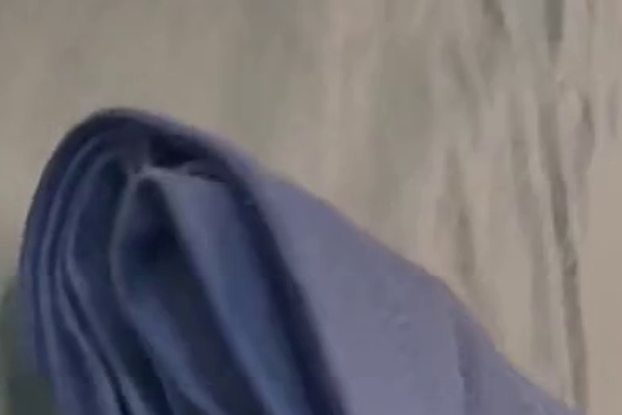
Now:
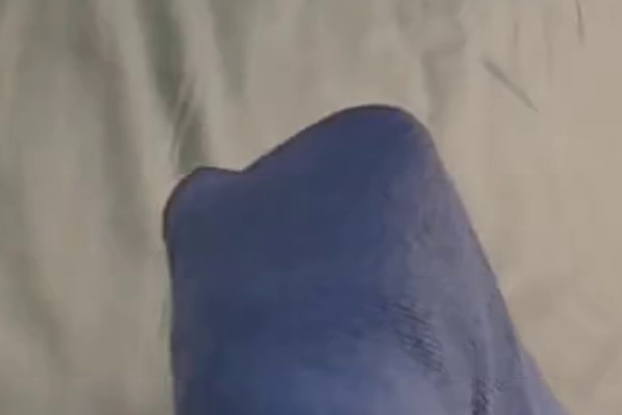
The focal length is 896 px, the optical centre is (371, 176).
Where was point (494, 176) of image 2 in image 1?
out of view
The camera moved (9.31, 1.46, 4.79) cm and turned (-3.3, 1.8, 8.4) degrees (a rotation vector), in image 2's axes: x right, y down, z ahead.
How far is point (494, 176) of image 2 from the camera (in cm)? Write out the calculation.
Same point in image 1: out of view, so can't triangulate
Depth ≈ 37.6 cm
